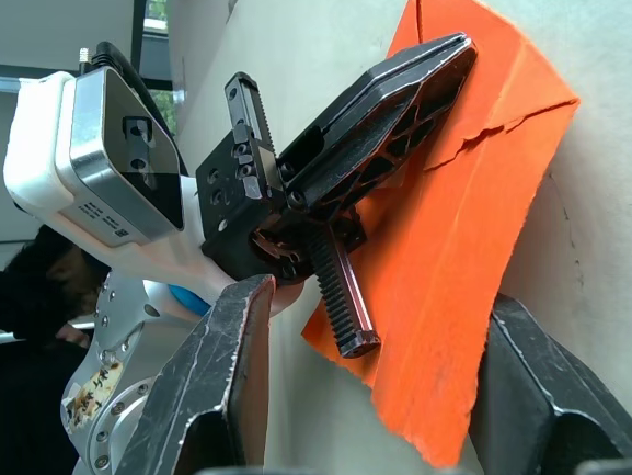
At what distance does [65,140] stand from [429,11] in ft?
0.367

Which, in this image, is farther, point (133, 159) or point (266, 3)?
point (266, 3)

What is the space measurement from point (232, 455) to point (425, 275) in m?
0.056

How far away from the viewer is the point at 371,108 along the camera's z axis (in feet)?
0.396

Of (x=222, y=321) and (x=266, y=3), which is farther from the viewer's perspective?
(x=266, y=3)

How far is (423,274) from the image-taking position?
0.327ft

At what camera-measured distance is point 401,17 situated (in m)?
0.158

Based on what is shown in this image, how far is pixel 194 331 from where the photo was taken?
75 mm

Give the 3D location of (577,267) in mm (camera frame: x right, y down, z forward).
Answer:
(62, 7, 99)

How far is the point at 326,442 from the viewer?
0.705ft

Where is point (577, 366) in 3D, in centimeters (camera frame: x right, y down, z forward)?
(4.1, 2.0, 6.5)

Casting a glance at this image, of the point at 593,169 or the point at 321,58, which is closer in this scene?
the point at 593,169

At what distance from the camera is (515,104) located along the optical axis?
9.1 cm

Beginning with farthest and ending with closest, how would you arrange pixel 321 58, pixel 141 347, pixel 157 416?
pixel 321 58
pixel 141 347
pixel 157 416

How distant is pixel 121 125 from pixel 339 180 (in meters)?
0.064

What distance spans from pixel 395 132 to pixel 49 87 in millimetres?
101

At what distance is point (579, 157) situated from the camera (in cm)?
9.9

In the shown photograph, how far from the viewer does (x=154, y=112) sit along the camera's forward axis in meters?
0.177

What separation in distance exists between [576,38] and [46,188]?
0.440 ft

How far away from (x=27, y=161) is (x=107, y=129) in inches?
0.82

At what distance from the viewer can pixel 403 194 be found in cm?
14.4

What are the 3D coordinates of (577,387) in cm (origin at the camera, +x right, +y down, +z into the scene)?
(3.9, 2.2, 6.2)

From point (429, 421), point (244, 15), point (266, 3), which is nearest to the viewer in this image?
point (429, 421)
